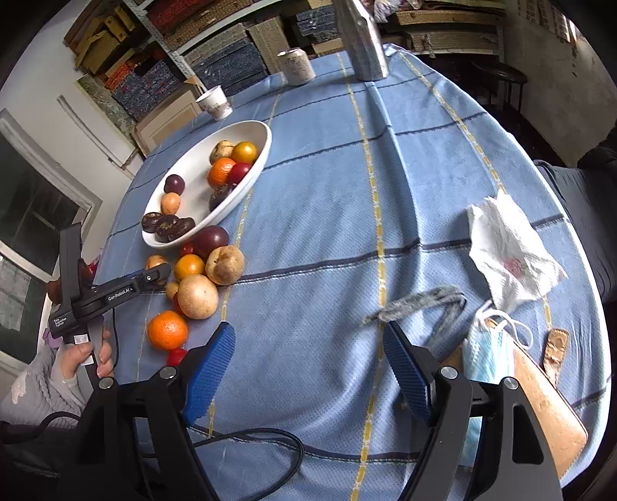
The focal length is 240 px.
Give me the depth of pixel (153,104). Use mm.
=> 1096 mm
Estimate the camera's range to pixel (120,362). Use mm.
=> 266 mm
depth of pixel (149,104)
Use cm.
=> 109.1 cm
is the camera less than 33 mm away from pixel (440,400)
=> no
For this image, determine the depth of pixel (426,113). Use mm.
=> 250 mm
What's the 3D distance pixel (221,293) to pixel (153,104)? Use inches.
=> 68.0 in
